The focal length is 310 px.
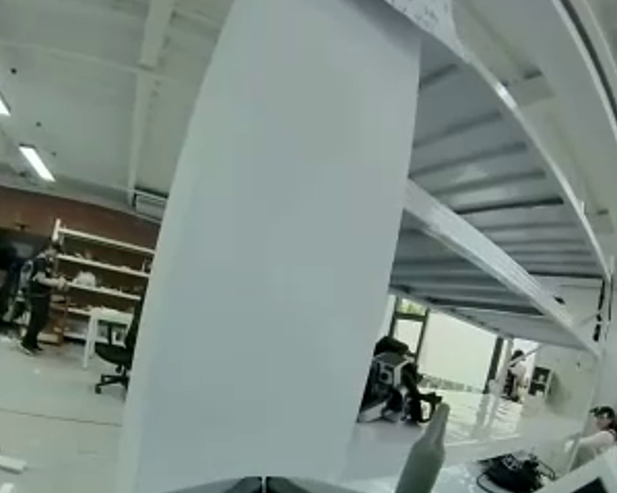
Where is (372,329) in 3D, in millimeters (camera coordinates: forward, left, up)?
(309, -67, -82)

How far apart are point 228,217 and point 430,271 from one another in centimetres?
80.0

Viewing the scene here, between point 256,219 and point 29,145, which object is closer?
point 256,219

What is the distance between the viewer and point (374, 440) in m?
0.478

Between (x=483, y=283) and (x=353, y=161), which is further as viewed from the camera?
(x=483, y=283)

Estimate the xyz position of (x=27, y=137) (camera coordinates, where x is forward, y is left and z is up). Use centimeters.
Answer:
(317.9, 352.7, 166.7)

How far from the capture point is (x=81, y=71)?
7.159 ft

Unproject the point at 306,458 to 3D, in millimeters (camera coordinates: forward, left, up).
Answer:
(260, -3, -207)

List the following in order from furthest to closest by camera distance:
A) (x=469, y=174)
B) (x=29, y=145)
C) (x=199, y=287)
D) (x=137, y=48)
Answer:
(x=29, y=145), (x=137, y=48), (x=469, y=174), (x=199, y=287)

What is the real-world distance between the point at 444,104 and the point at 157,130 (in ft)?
10.486

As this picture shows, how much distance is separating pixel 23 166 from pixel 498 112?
5054 mm

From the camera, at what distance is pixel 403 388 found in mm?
633

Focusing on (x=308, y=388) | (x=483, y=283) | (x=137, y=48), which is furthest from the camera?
(x=137, y=48)

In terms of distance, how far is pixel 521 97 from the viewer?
1.751 meters

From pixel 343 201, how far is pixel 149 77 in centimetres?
237.6

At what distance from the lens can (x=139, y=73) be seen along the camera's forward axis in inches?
77.63

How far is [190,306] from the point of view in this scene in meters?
0.222

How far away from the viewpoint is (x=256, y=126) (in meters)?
0.259

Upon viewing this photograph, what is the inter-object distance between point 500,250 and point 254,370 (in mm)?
621

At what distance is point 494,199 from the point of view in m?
1.234

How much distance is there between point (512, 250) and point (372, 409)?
1562 mm

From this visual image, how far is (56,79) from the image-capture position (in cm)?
224.9
